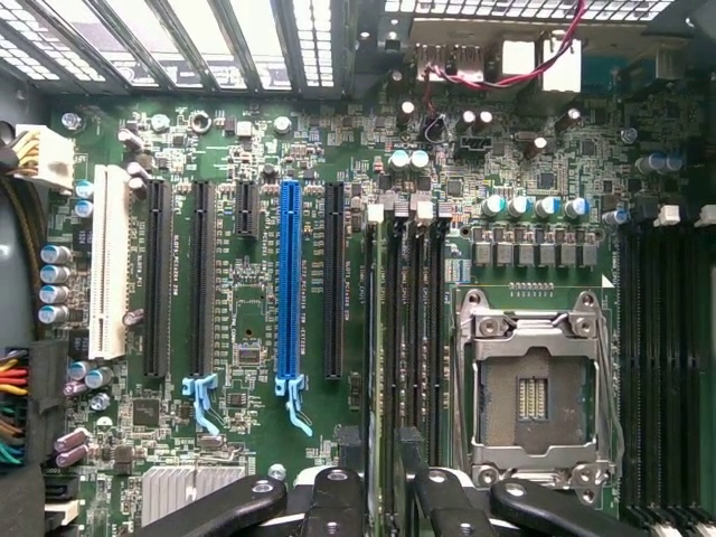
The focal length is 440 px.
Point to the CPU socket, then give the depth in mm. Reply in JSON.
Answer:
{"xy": [535, 386], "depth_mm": 211}

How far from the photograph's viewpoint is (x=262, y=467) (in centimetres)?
20.7

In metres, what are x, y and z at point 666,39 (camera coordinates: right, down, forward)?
(0.137, -0.104, 0.193)

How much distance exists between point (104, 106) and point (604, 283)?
259 millimetres

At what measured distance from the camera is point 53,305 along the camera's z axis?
0.650 feet

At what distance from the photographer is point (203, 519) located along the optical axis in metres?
0.086

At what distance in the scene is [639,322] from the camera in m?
0.215

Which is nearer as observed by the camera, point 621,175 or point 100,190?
point 100,190

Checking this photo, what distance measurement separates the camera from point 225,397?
0.208 meters

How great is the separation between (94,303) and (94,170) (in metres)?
0.065

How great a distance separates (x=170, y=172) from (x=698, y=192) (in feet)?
0.860

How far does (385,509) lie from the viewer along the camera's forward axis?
8.04 inches

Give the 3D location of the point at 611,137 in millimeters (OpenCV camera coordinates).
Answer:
(128, -69, 219)

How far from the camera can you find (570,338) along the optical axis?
209mm

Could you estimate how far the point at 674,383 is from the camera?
0.213 m

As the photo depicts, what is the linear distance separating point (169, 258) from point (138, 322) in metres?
0.033

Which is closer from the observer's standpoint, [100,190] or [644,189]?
[100,190]
